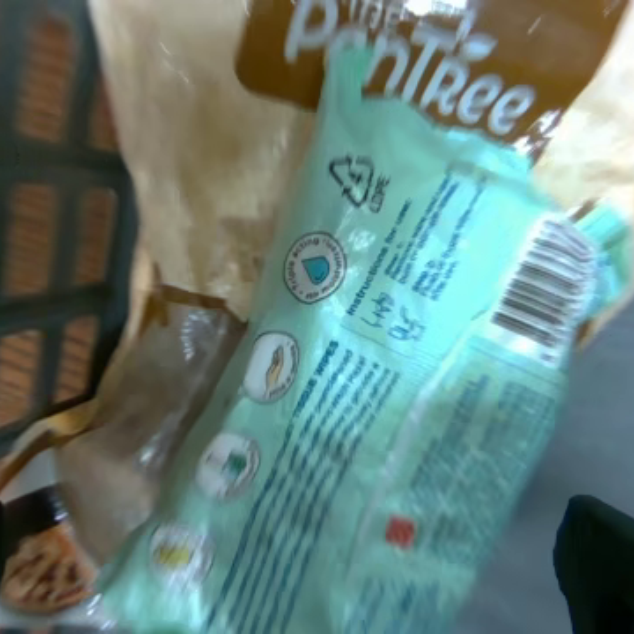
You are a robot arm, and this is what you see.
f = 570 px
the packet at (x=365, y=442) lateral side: right
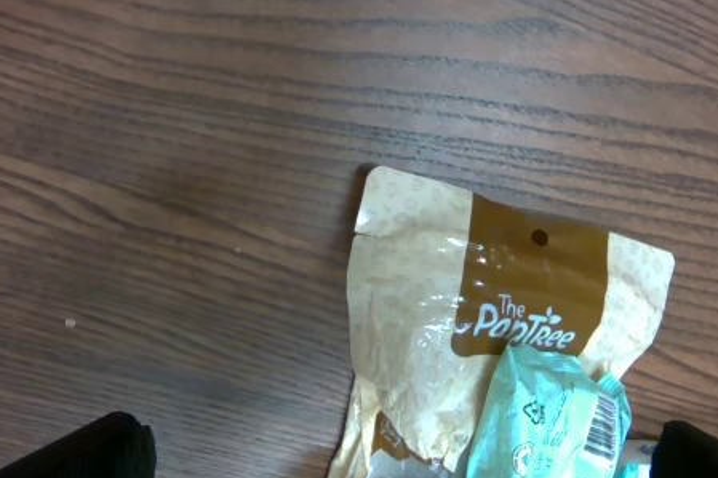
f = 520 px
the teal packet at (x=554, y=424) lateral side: right
